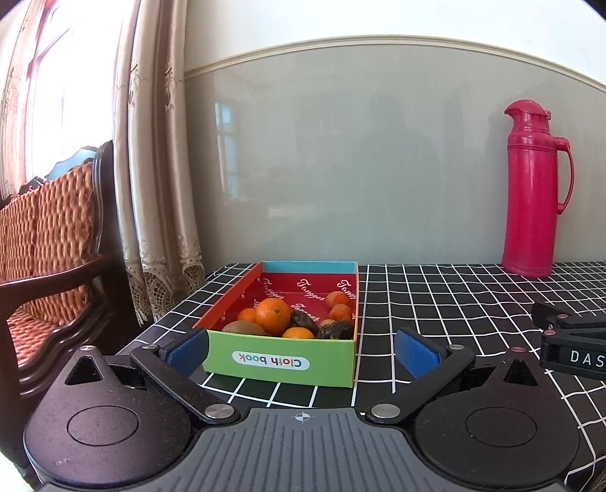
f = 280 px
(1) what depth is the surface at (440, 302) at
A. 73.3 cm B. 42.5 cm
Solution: B
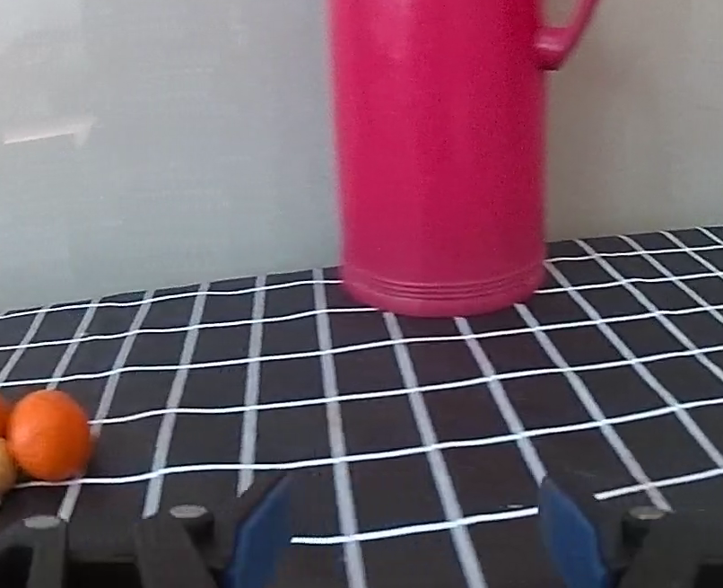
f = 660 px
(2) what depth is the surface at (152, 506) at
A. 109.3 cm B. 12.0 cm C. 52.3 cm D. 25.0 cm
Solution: D
